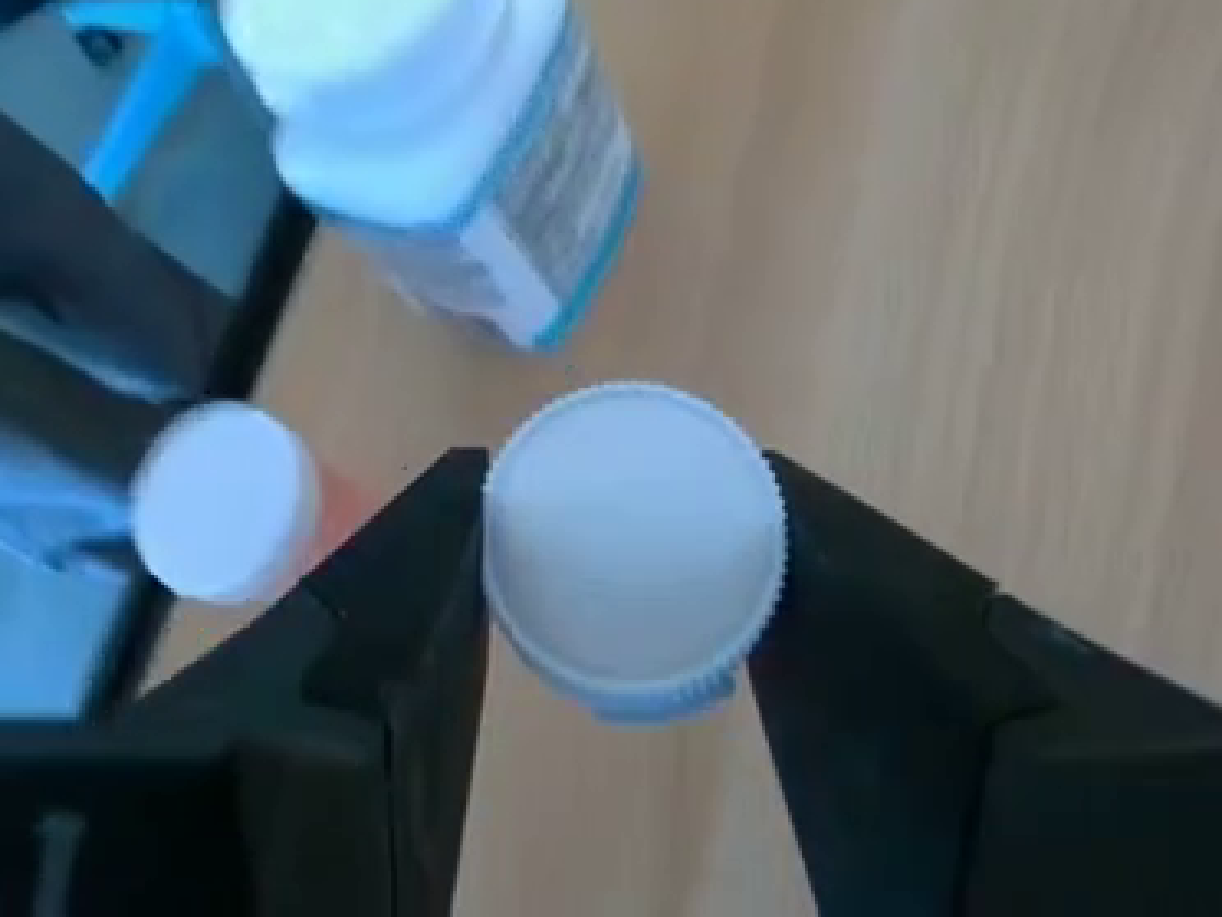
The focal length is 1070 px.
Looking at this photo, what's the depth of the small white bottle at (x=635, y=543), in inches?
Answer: 3.3 inches
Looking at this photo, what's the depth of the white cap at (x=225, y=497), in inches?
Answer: 5.4 inches
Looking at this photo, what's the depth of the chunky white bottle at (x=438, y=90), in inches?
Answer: 5.7 inches
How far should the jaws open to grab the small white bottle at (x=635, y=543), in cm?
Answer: 2.4 centimetres
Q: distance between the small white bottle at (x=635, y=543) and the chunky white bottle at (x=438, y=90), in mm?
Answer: 80 millimetres
